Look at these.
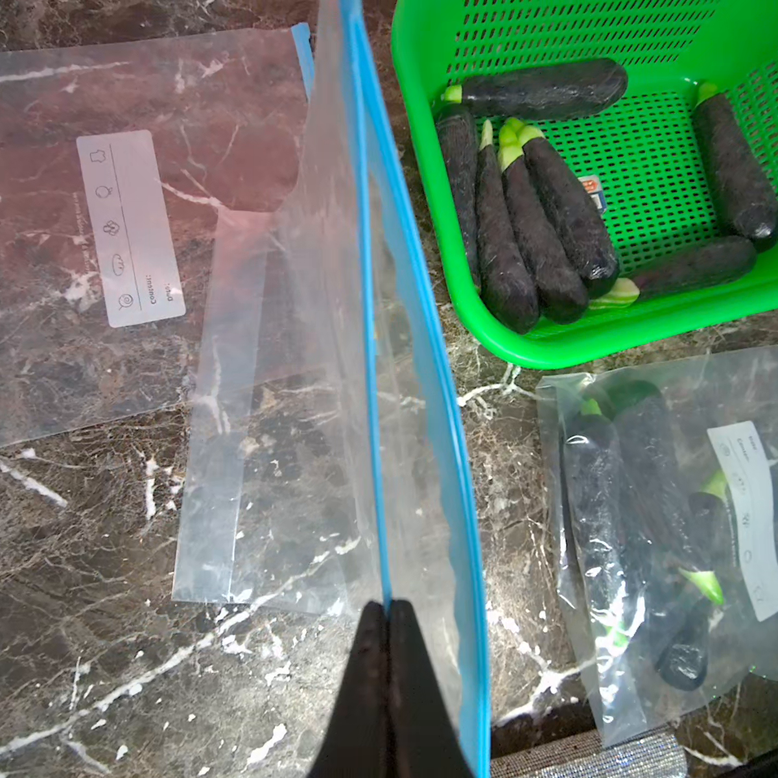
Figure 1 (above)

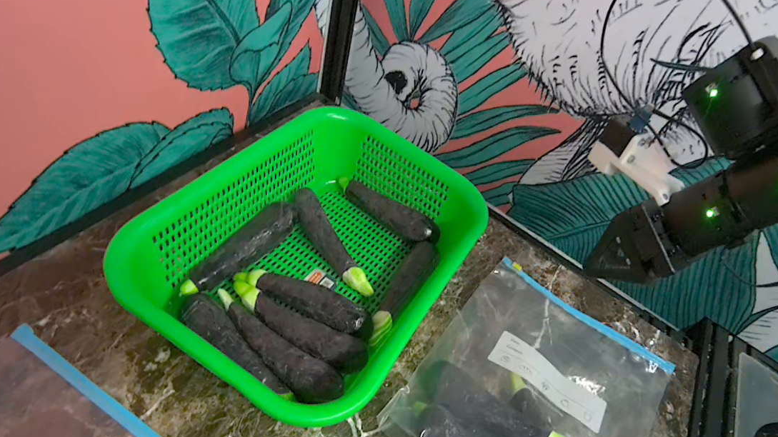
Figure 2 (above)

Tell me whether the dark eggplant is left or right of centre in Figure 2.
left
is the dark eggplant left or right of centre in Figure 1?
right
